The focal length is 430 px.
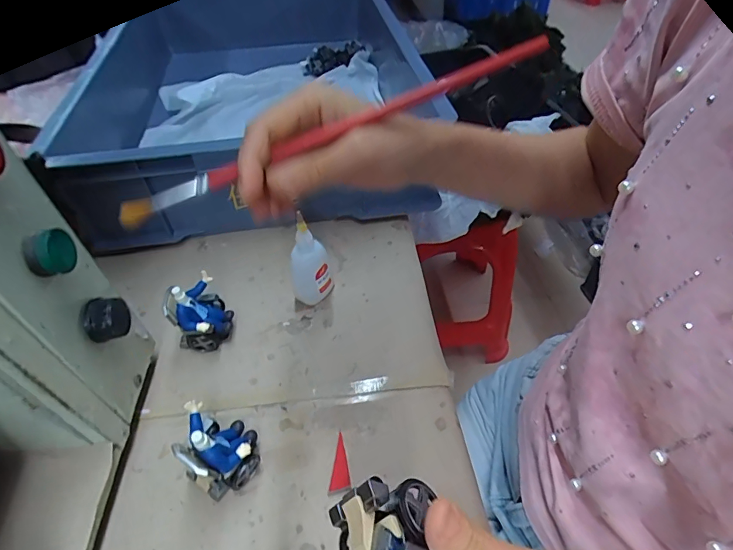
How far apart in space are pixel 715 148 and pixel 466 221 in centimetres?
52.1

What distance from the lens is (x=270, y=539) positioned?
0.294 meters

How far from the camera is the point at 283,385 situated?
1.220 feet

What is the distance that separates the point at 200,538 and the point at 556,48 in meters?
2.449

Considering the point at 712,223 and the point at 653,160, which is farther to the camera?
the point at 653,160

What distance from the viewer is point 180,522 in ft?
0.997

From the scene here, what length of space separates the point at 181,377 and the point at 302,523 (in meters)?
0.165

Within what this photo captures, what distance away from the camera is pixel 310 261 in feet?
1.327

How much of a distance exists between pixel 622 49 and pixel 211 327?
1.209 ft

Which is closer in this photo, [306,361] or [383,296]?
[306,361]

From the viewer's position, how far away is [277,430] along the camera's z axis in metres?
0.346

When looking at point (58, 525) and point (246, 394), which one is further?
point (246, 394)

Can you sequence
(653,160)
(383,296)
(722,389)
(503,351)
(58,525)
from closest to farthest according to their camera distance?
(722,389) → (653,160) → (58,525) → (383,296) → (503,351)

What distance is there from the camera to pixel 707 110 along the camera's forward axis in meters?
0.199

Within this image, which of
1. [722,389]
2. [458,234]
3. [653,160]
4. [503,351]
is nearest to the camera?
[722,389]

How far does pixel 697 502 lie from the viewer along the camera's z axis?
8.74 inches

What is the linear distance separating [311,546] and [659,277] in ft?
0.882

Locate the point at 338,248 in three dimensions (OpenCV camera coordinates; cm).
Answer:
(-3.2, -2.9, 48.2)

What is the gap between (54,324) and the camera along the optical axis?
10.69 inches

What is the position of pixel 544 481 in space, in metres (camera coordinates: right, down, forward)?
(0.141, 0.164, 0.344)

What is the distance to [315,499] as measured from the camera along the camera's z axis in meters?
0.310

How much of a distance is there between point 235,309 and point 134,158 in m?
0.171

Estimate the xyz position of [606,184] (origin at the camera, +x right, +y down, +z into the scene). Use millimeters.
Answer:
(214, -81, 387)
